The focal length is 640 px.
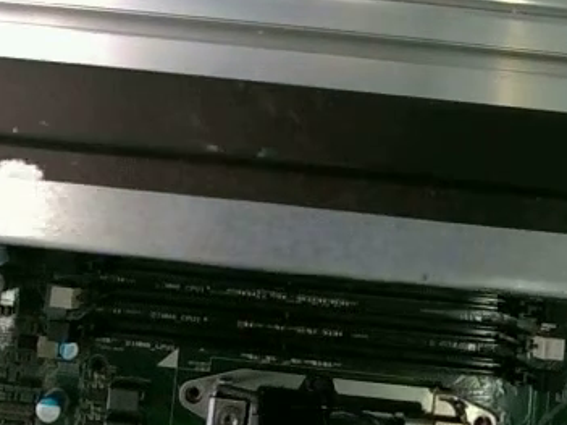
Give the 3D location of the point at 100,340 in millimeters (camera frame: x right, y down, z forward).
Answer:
(-61, 42, 212)

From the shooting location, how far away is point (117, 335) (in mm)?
212

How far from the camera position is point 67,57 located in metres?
0.232

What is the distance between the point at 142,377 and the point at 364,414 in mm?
73

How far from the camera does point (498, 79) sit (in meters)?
0.245

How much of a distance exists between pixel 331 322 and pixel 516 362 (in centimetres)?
6.0

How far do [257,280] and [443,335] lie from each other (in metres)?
0.064

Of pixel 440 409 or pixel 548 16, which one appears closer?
pixel 440 409

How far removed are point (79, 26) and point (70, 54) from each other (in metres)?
0.011

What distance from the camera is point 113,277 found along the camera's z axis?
210 mm

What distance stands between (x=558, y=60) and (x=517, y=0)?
0.028 meters

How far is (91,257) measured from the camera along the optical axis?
7.95 inches

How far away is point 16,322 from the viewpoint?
0.212m

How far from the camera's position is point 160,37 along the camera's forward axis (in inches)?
9.31

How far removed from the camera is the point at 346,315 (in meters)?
0.215

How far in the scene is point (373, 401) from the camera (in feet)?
0.700

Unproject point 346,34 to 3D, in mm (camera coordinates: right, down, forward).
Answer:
(24, -68, 242)

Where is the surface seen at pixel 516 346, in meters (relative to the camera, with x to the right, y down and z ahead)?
(0.074, 0.043, 0.212)

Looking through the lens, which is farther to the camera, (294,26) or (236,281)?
(294,26)

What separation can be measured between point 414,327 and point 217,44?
0.407 feet
